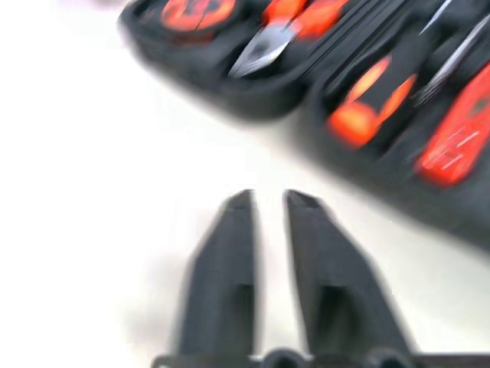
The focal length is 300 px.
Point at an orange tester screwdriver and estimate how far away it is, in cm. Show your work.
Location: (383, 88)
Edges: (384, 58), (413, 84)
Span in pixels = √((413 - 384)² + (84 - 58)²) = 39 px
Actual span ≈ 1.9 cm
Distance from the camera = focal length · actual span / span in pixels = 300 · 1.9 / 39 = 14.6 cm
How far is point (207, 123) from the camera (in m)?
0.169
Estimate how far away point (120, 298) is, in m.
0.124
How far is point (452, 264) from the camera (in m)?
0.115
